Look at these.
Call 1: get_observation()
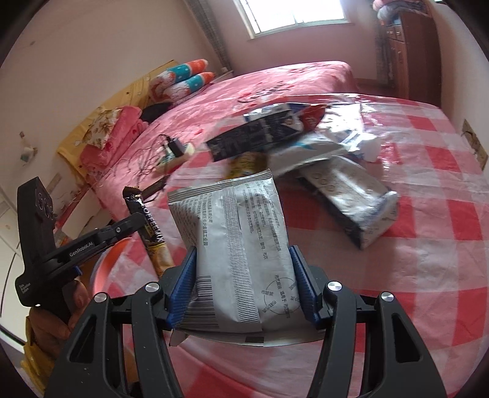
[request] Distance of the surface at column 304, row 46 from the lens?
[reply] Roughly 68.6 inches.
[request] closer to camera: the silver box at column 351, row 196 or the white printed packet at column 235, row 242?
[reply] The white printed packet is closest.
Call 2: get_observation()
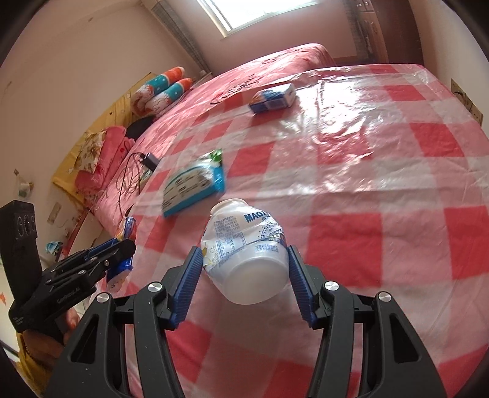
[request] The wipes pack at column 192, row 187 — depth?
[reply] The depth is 8.7 inches.
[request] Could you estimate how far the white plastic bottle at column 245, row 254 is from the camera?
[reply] The camera is 3.9 inches from the white plastic bottle at column 245, row 254.
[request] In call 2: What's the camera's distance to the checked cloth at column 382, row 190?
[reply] Its depth is about 4.8 inches.
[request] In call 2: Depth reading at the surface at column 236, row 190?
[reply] 8.3 inches.
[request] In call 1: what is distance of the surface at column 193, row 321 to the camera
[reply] It's roughly 3.3 inches from the lens.
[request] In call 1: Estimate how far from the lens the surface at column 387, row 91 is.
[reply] That's 55.9 inches.
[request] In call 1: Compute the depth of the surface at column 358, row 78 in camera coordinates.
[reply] About 66.6 inches from the camera.
